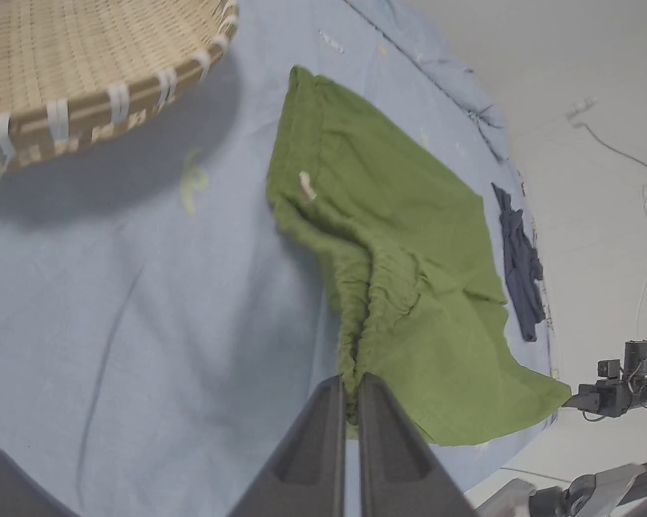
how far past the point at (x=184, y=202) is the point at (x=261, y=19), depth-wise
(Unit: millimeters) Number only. 88
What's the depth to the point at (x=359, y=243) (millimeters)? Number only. 167
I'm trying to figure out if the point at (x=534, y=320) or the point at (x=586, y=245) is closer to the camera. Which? point at (x=534, y=320)
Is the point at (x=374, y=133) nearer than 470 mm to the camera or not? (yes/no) yes
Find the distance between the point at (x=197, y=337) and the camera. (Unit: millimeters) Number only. 153
